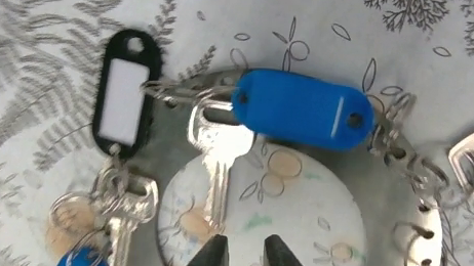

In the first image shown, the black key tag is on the left.
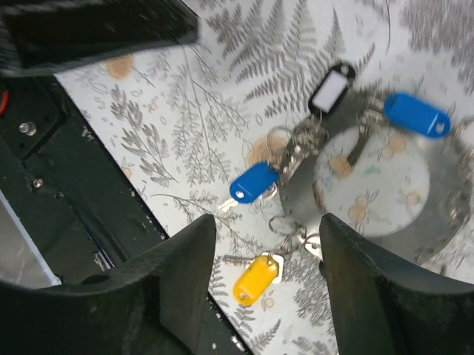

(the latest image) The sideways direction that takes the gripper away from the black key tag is left.
